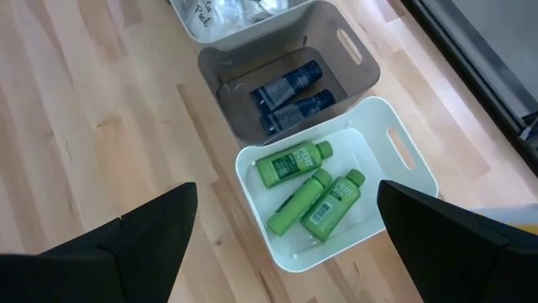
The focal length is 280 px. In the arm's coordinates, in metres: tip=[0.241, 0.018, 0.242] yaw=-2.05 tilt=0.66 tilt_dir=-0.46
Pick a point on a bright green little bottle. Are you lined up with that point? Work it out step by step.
Bright green little bottle: pixel (328, 211)
Where the gripper would land if lowered straight down: (279, 221)
Offset right in the picture ~ 0.060 m
Offset up in the picture ~ 0.013 m
Picture right, in the arm's axes = (cos(yaw), sin(yaw)) = (cos(-2.05), sin(-2.05)) = (-0.461, -0.887)
Picture up, in the arm's axes = (-sin(yaw), cos(yaw)) = (0.887, -0.461)
Move = offset right * picture right + offset up * picture up = 0.060 * (-0.461, -0.887) + 0.013 * (0.887, -0.461) = (-0.016, -0.059) m
Goal = tip + move = (0.241, 0.018) + (-0.016, -0.059) = (0.225, -0.041) m
Length of the move = sqrt((-0.016)**2 + (-0.059)**2) = 0.061 m
Lined up (within 0.02 m)? 0.061 >= 0.02, so no
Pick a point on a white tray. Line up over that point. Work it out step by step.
White tray: pixel (356, 131)
Where the gripper would land if lowered straight down: (279, 221)
Offset right in the picture ~ 0.111 m
Offset up in the picture ~ 0.127 m
Picture right, in the arm's axes = (cos(yaw), sin(yaw)) = (cos(-2.05), sin(-2.05)) = (-0.461, -0.887)
Picture up, in the arm's axes = (-sin(yaw), cos(yaw)) = (0.887, -0.461)
Move = offset right * picture right + offset up * picture up = 0.111 * (-0.461, -0.887) + 0.127 * (0.887, -0.461) = (0.061, -0.157) m
Goal = tip + move = (0.241, 0.018) + (0.061, -0.157) = (0.302, -0.139) m
Length of the move = sqrt(0.061**2 + (-0.157)**2) = 0.168 m
Lined up before moving (within 0.02 m)? 0.168 >= 0.02, so no
